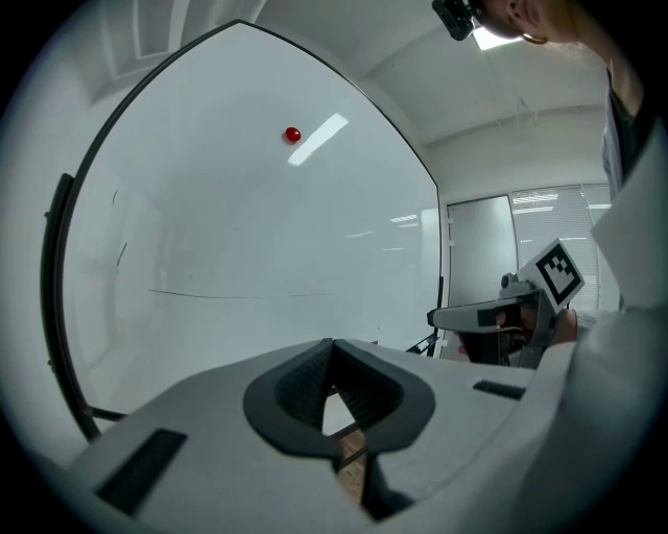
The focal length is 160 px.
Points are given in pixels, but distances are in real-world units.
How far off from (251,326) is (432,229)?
82.5cm

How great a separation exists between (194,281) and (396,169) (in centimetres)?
60.9

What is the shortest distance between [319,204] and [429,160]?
10.052 feet

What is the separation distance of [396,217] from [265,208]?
0.383m

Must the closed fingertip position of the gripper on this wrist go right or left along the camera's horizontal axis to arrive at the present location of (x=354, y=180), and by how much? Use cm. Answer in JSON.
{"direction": "right", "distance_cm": 4.2}

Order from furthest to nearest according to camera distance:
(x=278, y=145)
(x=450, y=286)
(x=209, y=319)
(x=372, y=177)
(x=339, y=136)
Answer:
(x=450, y=286), (x=372, y=177), (x=339, y=136), (x=278, y=145), (x=209, y=319)

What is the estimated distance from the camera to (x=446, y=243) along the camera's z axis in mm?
1924

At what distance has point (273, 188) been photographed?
0.224 m

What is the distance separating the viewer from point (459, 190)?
5.979 ft

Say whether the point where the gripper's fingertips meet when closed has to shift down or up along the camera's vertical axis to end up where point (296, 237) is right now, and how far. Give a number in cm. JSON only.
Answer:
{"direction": "up", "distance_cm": 9.8}

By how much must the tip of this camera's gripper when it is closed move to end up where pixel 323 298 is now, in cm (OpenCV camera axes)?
(-2.6, 0.9, 17.2)

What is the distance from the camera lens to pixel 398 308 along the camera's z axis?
1.501 feet

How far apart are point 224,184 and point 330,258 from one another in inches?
8.26

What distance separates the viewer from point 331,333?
0.294 meters

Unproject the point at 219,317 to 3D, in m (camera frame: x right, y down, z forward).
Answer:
(-0.150, 0.071, 0.177)

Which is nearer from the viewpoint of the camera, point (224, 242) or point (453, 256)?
point (224, 242)

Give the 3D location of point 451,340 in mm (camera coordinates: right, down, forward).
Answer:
(1599, 1031, 1708)

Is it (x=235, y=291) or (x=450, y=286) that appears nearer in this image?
(x=235, y=291)

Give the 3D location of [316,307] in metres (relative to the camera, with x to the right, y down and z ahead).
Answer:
(-0.029, 0.076, 0.274)

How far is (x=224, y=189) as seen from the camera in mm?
179

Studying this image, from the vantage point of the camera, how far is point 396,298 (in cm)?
44.9

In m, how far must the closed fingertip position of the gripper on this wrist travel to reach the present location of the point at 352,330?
0.241

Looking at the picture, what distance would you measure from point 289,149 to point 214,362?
14.05 inches

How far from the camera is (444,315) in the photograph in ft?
0.541

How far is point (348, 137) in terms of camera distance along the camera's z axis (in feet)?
1.075

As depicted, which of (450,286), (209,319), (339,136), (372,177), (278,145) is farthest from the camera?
(450,286)

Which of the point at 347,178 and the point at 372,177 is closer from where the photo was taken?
the point at 347,178
